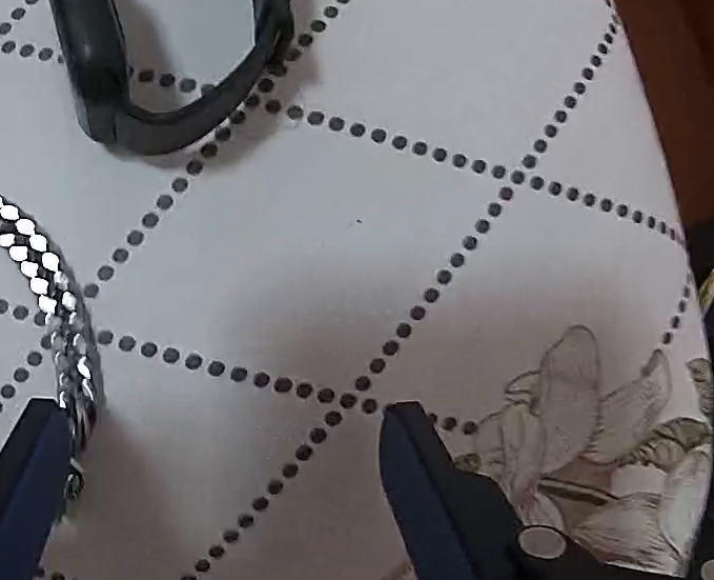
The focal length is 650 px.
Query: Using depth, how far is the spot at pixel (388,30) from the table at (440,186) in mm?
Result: Around 38 millimetres
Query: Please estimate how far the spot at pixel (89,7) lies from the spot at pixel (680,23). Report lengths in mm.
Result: Around 783 millimetres
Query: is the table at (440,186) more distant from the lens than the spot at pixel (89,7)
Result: Yes
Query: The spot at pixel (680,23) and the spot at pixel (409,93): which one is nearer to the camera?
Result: The spot at pixel (409,93)
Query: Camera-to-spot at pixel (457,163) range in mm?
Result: Around 145 millimetres
